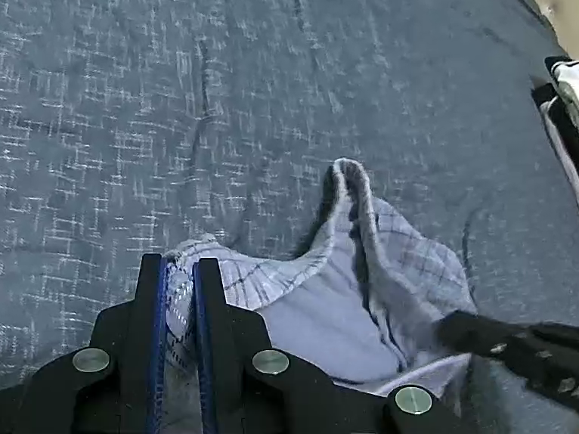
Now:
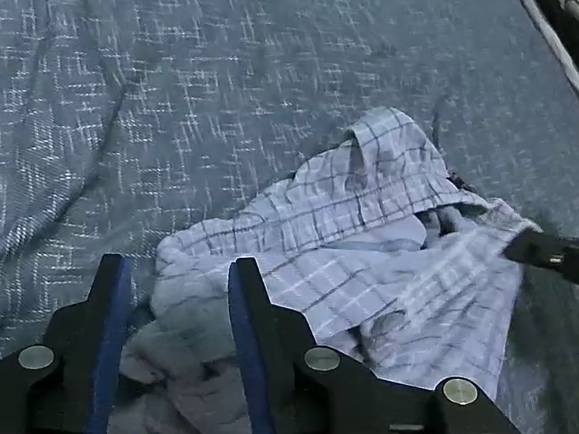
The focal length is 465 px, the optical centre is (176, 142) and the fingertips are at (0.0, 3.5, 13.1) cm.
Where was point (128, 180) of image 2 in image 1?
[256, 243]
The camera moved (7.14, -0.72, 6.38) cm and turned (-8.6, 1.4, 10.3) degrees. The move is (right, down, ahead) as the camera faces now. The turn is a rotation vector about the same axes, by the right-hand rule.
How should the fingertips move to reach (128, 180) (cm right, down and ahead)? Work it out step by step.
Match in image 1: (256, 243)
Lens distortion: small
Without the rotation = (256, 243) rotated by (8.6, -1.4, -10.3) degrees = (253, 157)
Shift in x = 253 - 128 = 125 px
Pixels from centre = 253 - 176 = 77 px
Depth = (focal length × move right - pixels from centre × move ahead) / shift = (465 × 7.14 - 77 × 6.38) / 125 = (3320.1 - 491.26) / 125 = 2828.84 / 125 = 22.6 cm
Right of the camera = (x - centre x) × depth / focal length = (128 - 176) × 22.6 / 465 = -2.3 cm
Down from the camera = (y - centre y) × depth / focal length = (180 - 142) × 22.6 / 465 = 1.8 cm
From the fingertips = (right, down, depth) - fingertips = (-2.3, 1.8, 22.6) - (0.0, 3.5, 13.1) = (-2.3, -1.7, 9.5) cm
Is that point where the fingertips would close? no
